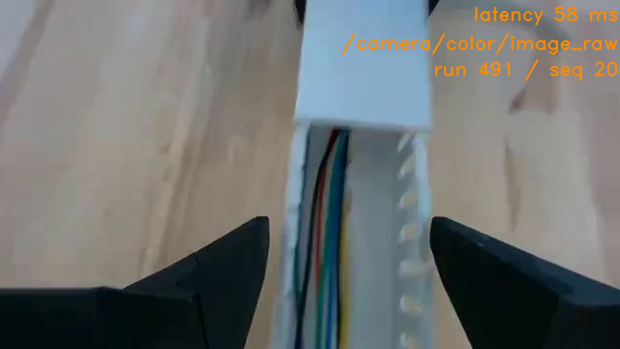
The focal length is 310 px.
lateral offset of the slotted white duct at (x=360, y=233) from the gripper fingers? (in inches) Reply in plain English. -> 0.6in to the right to line up with the slotted white duct at (x=360, y=233).
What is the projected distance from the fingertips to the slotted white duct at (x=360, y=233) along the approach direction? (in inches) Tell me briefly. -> The slotted white duct at (x=360, y=233): 1.7in.
